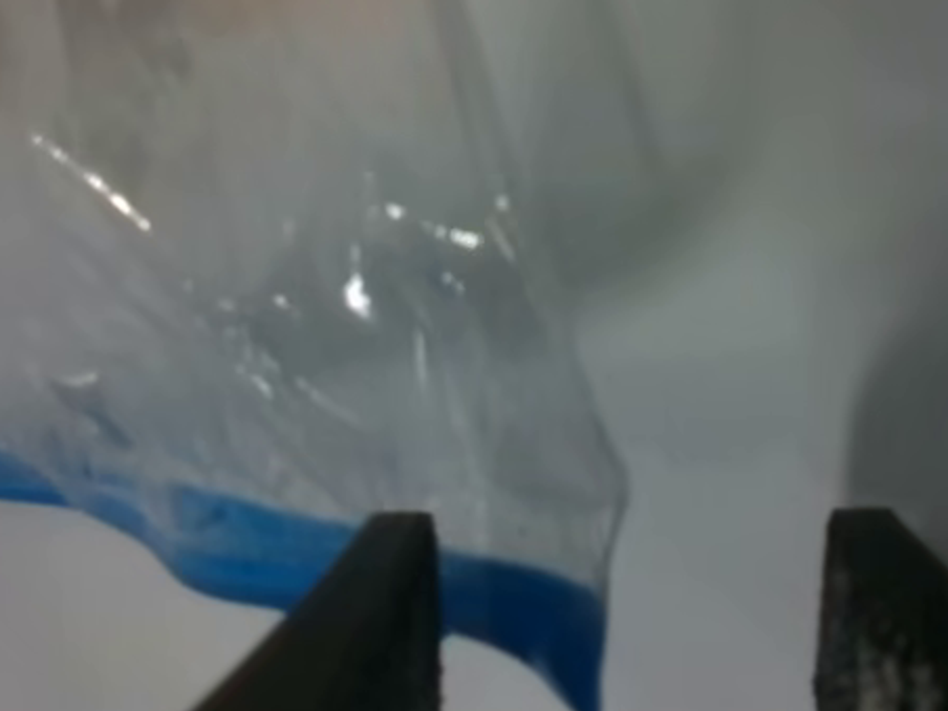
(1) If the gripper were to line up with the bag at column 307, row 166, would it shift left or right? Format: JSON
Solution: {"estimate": "left"}
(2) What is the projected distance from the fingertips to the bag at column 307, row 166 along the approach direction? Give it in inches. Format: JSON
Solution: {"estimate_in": 2.9}
